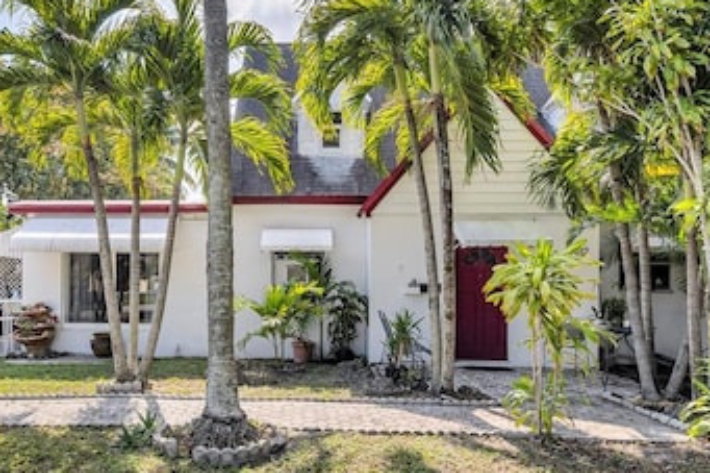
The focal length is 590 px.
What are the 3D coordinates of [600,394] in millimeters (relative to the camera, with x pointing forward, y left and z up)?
(12433, -4820, -3224)

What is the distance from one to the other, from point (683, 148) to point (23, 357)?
54.3ft

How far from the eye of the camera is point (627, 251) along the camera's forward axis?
38.3 ft

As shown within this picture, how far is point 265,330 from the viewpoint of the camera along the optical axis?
14.7 metres

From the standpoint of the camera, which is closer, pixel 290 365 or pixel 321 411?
pixel 321 411

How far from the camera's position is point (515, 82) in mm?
12814

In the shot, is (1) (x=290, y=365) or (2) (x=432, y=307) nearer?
(2) (x=432, y=307)

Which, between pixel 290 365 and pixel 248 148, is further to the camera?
pixel 290 365

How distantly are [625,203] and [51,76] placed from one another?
10741mm

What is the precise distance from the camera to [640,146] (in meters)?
10.0

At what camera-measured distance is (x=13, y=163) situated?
118 feet

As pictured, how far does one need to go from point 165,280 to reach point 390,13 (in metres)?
6.79

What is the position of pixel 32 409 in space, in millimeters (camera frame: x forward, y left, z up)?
(9765, 5879, -3143)

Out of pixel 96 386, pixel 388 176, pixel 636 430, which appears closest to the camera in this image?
pixel 636 430

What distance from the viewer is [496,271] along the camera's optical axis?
8.83 m

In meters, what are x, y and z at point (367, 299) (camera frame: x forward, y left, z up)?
(16.24, -0.23, -1.75)

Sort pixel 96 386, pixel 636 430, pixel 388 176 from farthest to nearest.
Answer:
pixel 388 176 > pixel 96 386 > pixel 636 430

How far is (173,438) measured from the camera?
7.74 m

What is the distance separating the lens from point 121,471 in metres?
6.87

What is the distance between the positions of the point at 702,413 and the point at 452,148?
8299mm

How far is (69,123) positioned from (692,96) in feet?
37.0

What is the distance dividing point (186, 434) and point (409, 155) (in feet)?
28.0

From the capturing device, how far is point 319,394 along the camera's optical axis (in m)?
11.6
